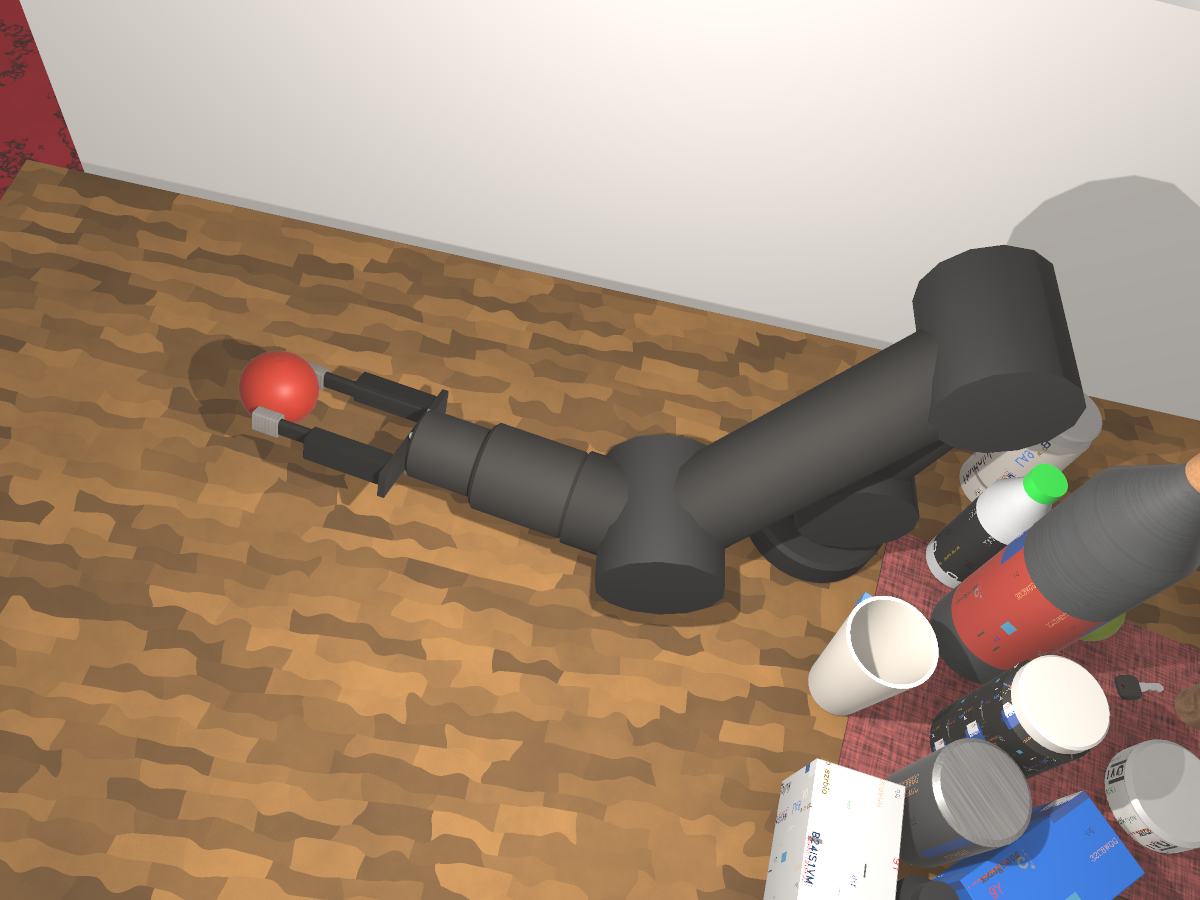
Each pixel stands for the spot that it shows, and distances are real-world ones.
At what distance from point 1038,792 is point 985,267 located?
1.457 feet

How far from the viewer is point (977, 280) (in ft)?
2.134

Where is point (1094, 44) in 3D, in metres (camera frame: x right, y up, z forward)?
(0.408, 0.334, 0.805)

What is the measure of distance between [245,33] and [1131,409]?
972 millimetres

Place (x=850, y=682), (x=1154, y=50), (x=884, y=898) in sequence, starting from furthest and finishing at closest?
(x=1154, y=50), (x=850, y=682), (x=884, y=898)

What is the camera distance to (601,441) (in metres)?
0.909

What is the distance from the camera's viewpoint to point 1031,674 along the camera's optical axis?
0.699 meters

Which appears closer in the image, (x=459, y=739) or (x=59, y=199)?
(x=459, y=739)

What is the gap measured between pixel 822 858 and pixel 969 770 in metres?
0.122

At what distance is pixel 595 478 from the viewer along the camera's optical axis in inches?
28.53

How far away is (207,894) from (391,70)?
2.349ft

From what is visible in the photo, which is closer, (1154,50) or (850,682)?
(850,682)

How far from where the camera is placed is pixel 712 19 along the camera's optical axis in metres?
0.834

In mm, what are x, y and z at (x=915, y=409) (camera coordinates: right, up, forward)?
(213, 27, 657)

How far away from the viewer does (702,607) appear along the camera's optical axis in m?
0.749

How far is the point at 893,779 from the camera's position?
75.7 cm

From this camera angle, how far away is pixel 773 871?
0.726 meters
